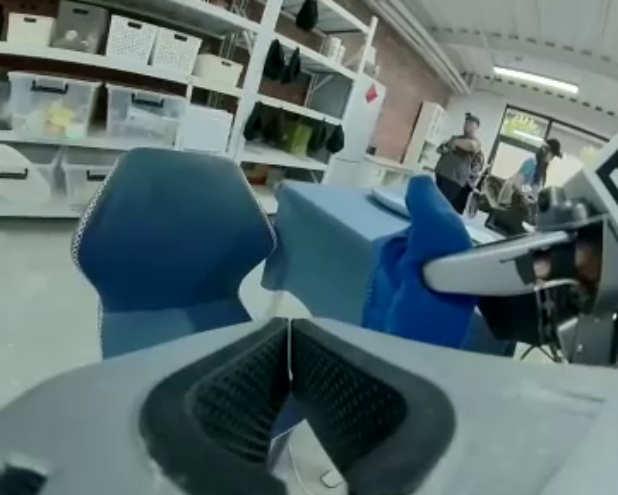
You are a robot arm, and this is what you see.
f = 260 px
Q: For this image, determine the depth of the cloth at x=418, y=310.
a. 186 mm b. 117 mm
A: a
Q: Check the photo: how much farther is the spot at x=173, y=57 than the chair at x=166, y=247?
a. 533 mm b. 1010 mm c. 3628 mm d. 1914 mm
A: a
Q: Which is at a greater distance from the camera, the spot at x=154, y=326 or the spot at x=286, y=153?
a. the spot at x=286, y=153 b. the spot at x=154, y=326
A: a
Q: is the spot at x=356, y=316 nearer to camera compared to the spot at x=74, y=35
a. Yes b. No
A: a
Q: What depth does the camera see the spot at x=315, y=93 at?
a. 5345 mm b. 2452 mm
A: b
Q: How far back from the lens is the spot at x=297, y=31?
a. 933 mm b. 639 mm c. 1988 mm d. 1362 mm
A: c
